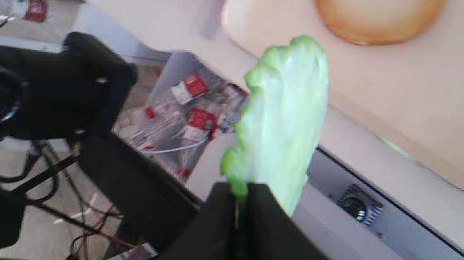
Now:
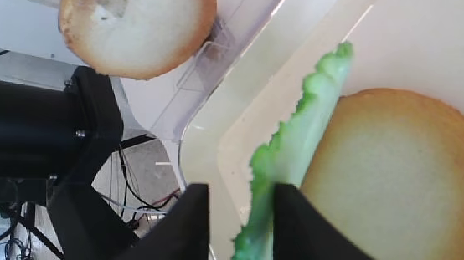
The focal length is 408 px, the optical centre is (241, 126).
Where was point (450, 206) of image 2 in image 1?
out of view
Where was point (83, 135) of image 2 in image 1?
[104, 80]
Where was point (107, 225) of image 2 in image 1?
[139, 159]
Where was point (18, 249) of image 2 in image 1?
out of view
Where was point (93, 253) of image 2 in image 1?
[141, 178]
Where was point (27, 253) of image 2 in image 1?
out of view
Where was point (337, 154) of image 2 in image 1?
out of view
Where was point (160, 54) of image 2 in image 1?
out of view
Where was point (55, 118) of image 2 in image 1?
[75, 72]
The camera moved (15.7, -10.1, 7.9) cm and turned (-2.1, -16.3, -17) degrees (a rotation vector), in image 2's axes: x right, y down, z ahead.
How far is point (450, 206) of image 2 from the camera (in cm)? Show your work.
In image 1: out of view, so can't triangulate
Depth by eye ≈ 15.7 cm
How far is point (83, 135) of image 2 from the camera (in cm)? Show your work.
In image 1: (104, 80)
Lens distortion: small
With the camera's turn undone = (104, 80) rotated by (2.1, 16.3, 17) degrees = (243, 48)
Disparity in x = 243 − 83 = 160 px
Pixels from centre = 243 − 241 = 2 px
Depth = (focal length × move right − pixels from centre × move ahead) ÷ disparity = (408 × 15.7 − 2 × 7.9) ÷ 160 = (6405.6 − 15.8) ÷ 160 = 6389.8 ÷ 160 = 39.9 cm
